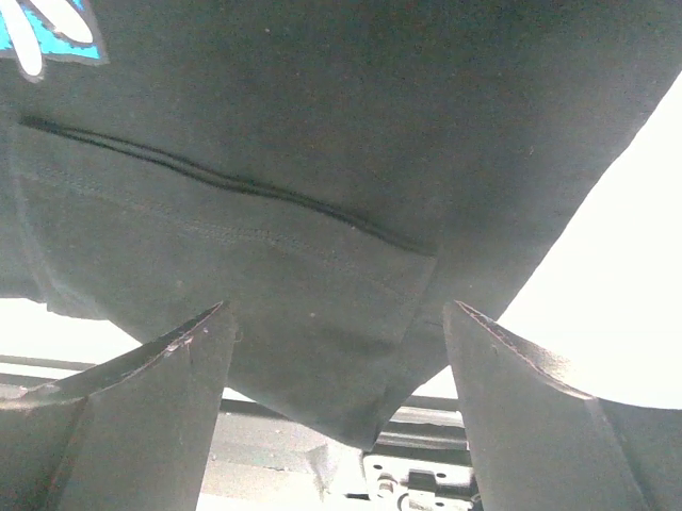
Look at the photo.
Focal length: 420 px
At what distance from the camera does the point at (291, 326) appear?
202 millimeters
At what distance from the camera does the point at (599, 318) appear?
172 millimeters
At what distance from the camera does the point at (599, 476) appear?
63 millimeters
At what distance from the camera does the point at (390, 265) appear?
168 millimeters
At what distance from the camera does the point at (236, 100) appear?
143 millimeters
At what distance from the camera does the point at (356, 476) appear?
290 millimeters
